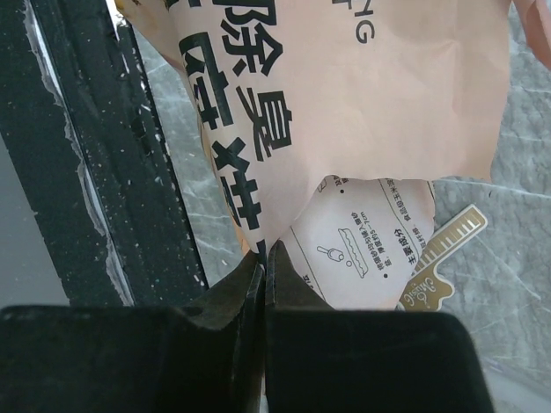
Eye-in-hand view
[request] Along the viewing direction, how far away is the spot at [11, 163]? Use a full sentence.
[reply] The spot at [11, 163] lies at roughly 26.7 cm from the camera.
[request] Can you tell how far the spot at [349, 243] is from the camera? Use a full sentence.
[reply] Relative to the camera, the spot at [349, 243] sits at a depth of 15.9 cm.
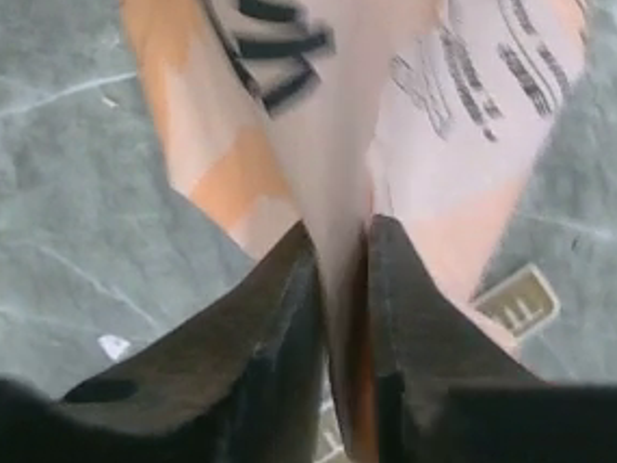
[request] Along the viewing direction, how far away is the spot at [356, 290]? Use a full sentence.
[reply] The spot at [356, 290] lies at roughly 13.1 cm from the camera.
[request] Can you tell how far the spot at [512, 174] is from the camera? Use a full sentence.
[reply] Relative to the camera, the spot at [512, 174] sits at a depth of 16.9 cm.
